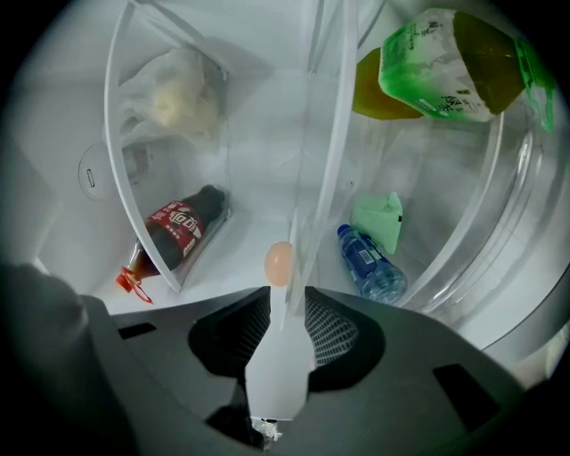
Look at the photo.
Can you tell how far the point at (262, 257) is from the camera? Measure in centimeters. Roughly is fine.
28 centimeters.
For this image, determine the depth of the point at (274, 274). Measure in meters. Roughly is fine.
0.15 meters.
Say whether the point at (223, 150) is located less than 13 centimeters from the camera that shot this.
No.
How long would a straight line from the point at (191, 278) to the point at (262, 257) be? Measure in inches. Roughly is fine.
6 inches.
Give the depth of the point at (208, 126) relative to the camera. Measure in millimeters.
240 millimeters.
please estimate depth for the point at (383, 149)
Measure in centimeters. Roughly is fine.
26 centimeters.
